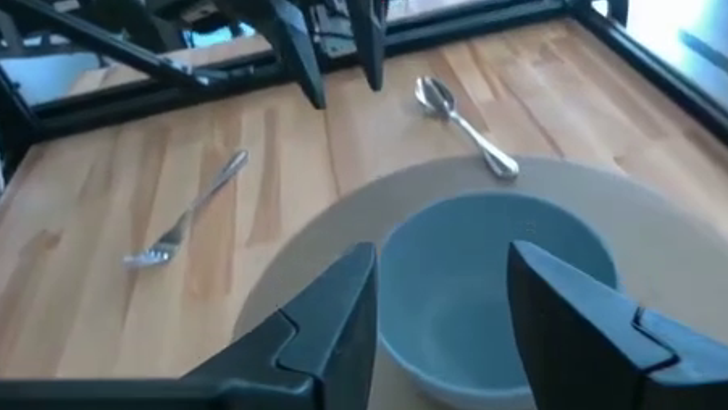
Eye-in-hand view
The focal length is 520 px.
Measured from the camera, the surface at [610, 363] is 7 centimetres away.
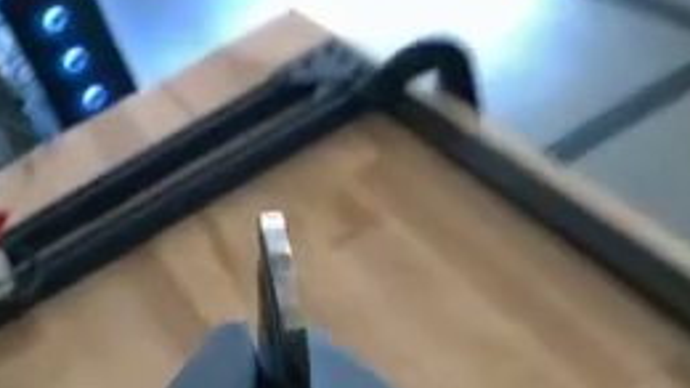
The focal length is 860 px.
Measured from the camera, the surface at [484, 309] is 47 centimetres away.
